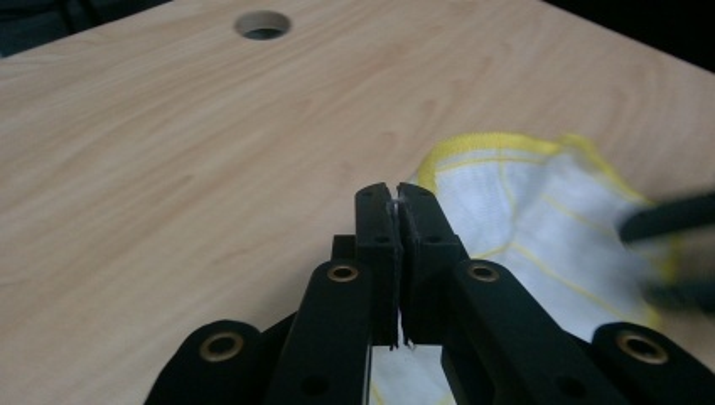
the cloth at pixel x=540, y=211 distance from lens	21 centimeters
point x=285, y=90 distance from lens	27 centimeters
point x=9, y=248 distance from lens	18 centimeters
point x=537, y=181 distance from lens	22 centimeters
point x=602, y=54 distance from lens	33 centimeters
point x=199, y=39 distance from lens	30 centimeters
